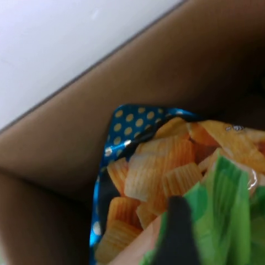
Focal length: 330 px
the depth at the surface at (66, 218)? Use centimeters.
Approximately 26.4 centimeters
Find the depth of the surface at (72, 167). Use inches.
Approximately 10.1 inches
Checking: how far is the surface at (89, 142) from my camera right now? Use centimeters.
Approximately 24.1 centimeters
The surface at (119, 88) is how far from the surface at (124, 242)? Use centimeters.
Approximately 9.3 centimeters
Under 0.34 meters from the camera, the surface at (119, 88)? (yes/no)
Yes
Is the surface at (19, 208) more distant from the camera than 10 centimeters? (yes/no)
Yes
